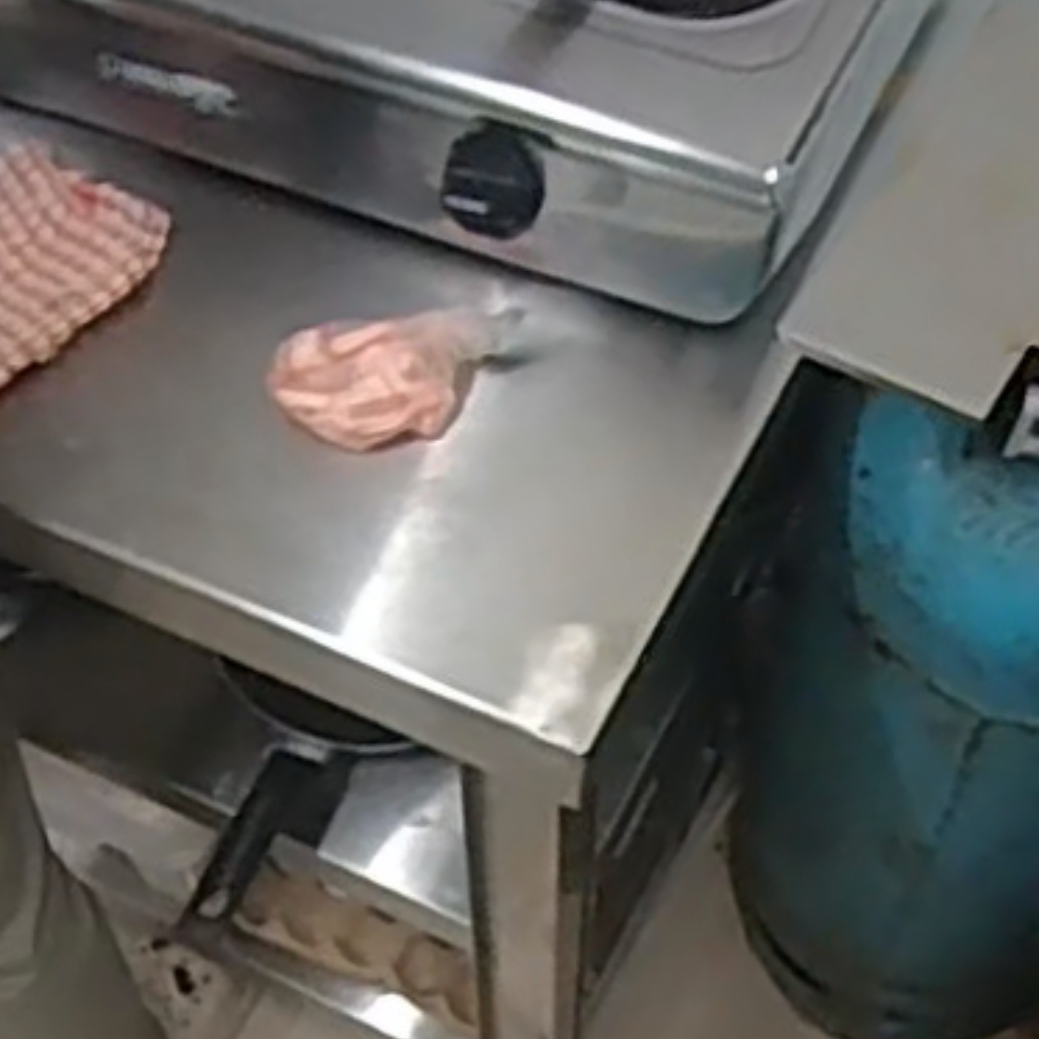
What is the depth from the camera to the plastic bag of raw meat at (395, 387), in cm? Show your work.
Edge pixels: (268, 373), (516, 342)
Real size across the line of sight: about 13.0 cm
Size in the image = sqrt((516 - 268)^2 + (373 - 342)^2) = 250 px
Focal length: about 1740 px
Depth = focal length * real size / size in the image = 1740 * 13.0 / 250 = 90.5 cm
